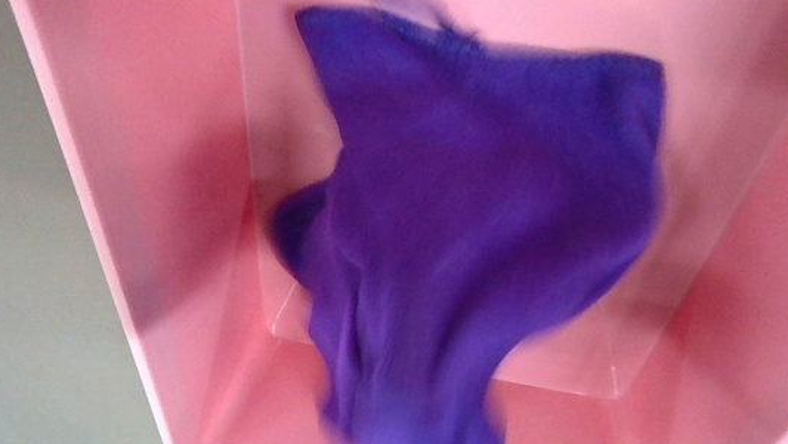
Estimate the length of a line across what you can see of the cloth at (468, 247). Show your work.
Actual size ≈ 16.9 cm
Edge pixels: (269, 221), (627, 268)
Size in the image = √((627 - 269)² + (268 - 221)²) = 361 px
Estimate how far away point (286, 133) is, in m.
0.253
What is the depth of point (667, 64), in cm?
21.3
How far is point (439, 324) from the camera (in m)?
0.223
